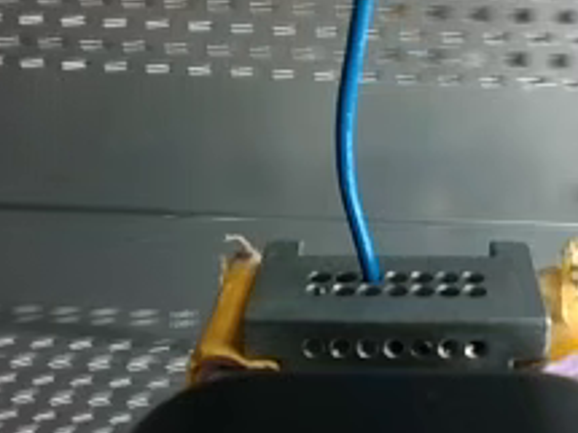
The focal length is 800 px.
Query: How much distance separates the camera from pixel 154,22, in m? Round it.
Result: 0.40 metres.
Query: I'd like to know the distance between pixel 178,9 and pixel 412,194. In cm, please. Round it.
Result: 14 centimetres.
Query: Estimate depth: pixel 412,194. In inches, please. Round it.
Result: 16 inches.
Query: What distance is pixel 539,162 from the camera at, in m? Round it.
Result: 0.38 metres.
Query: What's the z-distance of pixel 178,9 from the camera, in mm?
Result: 393 millimetres.
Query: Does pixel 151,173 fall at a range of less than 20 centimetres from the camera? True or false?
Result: False.
